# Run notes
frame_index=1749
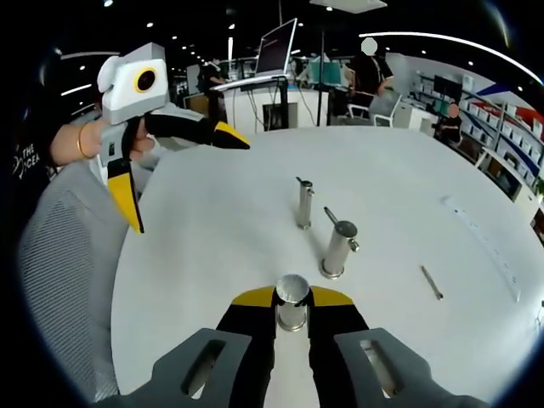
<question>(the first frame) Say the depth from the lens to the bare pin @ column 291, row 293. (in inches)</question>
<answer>3.9 in</answer>
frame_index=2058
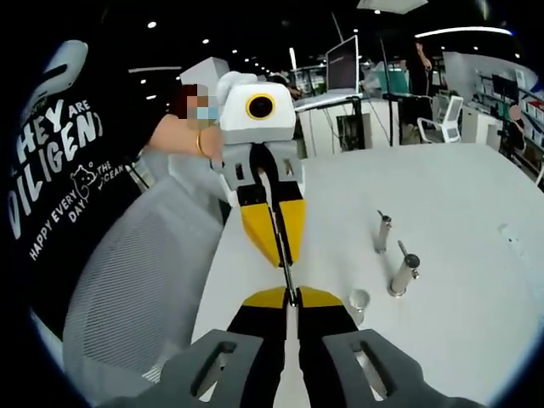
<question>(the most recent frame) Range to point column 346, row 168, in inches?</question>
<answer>17.8 in</answer>
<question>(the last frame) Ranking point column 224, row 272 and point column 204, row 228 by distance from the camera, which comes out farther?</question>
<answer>Point column 204, row 228</answer>
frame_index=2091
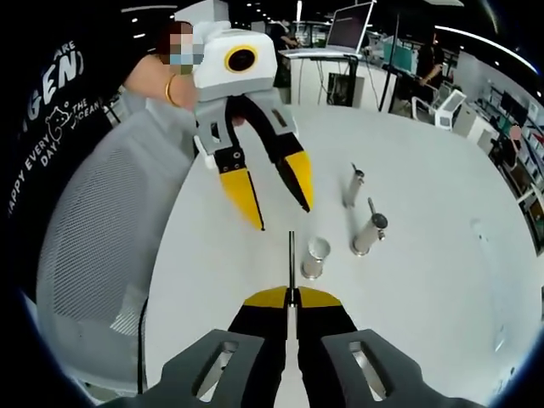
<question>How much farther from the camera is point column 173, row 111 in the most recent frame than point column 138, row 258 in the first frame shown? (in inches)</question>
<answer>16.0 in</answer>
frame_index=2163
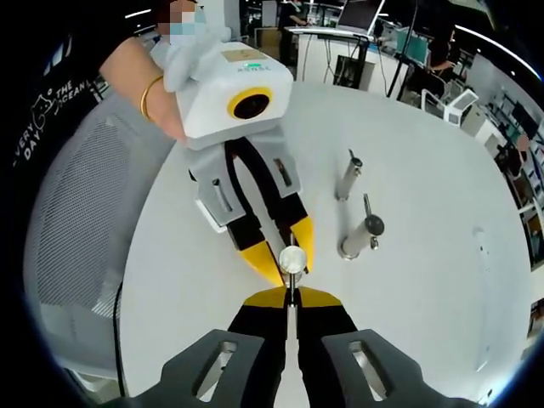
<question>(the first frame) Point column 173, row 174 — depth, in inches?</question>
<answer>13.4 in</answer>
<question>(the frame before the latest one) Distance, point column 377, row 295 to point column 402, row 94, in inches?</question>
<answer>126.1 in</answer>
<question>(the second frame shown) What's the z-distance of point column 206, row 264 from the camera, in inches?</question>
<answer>12.5 in</answer>
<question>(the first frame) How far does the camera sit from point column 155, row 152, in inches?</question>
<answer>26.4 in</answer>
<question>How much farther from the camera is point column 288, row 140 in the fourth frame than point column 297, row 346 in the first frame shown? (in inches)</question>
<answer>6.1 in</answer>
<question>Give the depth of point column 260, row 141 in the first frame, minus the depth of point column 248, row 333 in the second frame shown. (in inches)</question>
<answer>15.5 in</answer>
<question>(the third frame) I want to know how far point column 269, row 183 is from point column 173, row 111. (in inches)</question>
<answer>25.6 in</answer>
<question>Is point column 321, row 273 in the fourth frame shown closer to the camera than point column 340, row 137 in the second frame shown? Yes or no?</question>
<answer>Yes</answer>
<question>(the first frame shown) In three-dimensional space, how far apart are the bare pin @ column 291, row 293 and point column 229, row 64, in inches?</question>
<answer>187.6 in</answer>
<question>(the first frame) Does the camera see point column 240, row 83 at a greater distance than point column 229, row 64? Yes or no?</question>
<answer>No</answer>
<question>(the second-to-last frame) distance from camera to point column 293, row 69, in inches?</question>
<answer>57.7 in</answer>
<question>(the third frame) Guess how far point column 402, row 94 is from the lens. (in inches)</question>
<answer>78.5 in</answer>
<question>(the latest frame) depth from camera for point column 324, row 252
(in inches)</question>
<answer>7.3 in</answer>
